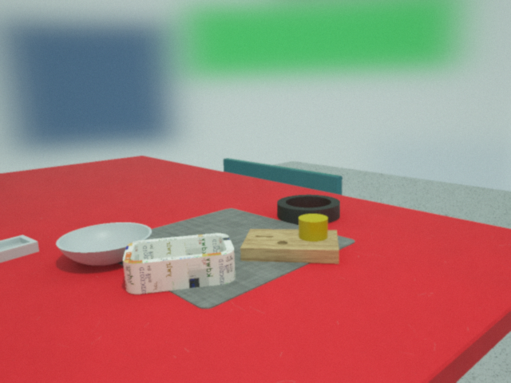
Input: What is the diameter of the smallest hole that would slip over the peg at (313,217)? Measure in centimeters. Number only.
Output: 3.8
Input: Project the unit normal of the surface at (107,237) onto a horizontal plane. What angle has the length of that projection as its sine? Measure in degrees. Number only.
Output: 45
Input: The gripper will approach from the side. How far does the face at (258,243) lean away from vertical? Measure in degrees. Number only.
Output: 90
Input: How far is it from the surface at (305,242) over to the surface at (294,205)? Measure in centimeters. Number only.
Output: 21.1
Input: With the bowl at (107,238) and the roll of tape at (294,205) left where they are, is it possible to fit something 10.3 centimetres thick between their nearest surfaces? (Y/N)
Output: Y
